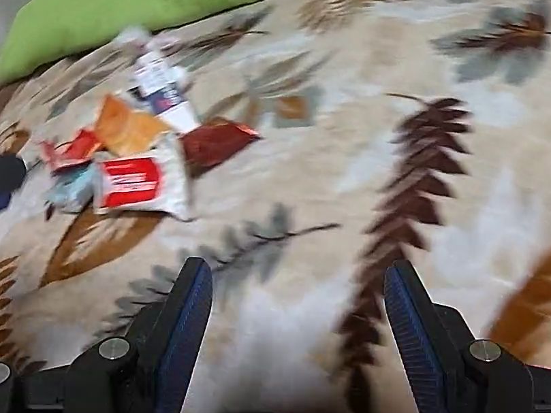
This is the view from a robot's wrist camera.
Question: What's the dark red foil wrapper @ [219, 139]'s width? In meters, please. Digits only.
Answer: 0.04

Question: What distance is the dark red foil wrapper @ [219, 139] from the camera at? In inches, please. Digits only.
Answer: 14

